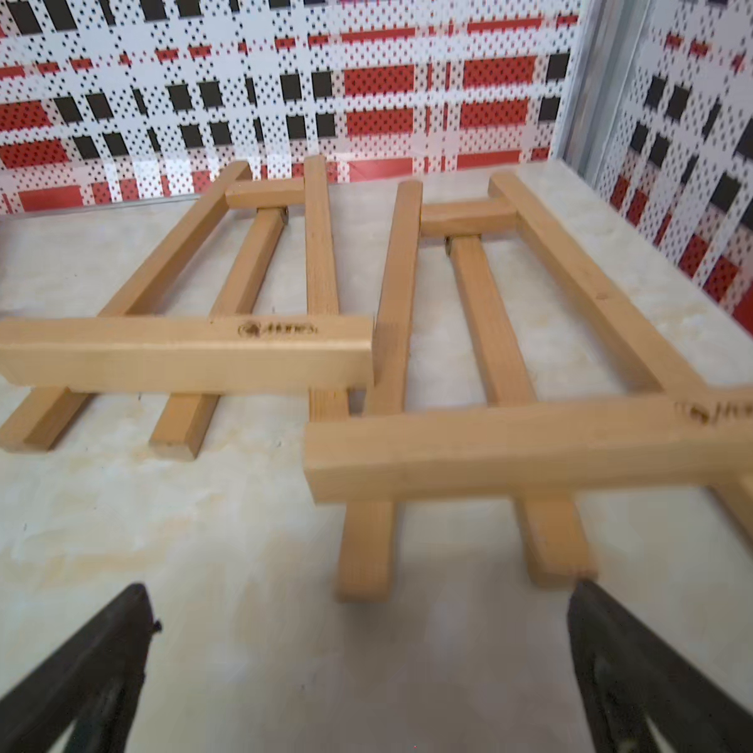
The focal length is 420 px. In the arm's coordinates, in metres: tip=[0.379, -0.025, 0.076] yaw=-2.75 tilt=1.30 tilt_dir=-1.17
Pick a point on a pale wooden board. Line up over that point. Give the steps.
Pale wooden board: pixel (708, 435)
Going straight down, the gripper lands at: (362, 694)
Offset right in the image ≈ 0.119 m
Offset up in the image ≈ 0.055 m
Image right, in the arm's axes = (cos(yaw), sin(yaw)) = (cos(-2.75), sin(-2.75)) = (-0.924, -0.382)
Image up, in the arm's axes = (-sin(yaw), cos(yaw)) = (0.382, -0.924)
Move = offset right × image right + offset up × image up = 0.119 × (-0.924, -0.382) + 0.055 × (0.382, -0.924) = (-0.089, -0.096) m
Target = tip + move = (0.379, -0.025) + (-0.089, -0.096) = (0.290, -0.121) m
Length of the move = √((-0.089)² + (-0.096)²) = 0.131 m
Already lined up (within 0.02 m)? 0.131 ≥ 0.02, so no
